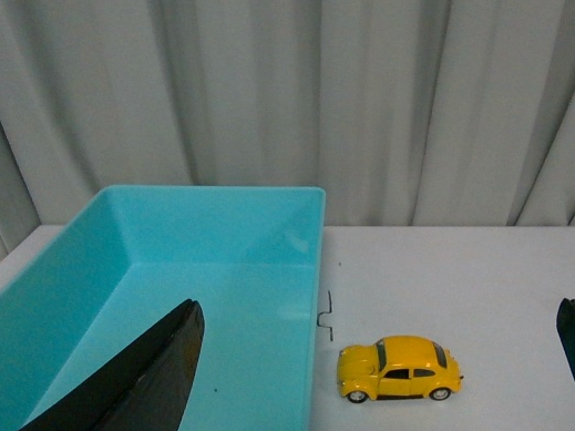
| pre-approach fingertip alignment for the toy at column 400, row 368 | 4 cm right; 22 cm down |
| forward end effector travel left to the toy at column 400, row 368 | 17 cm |
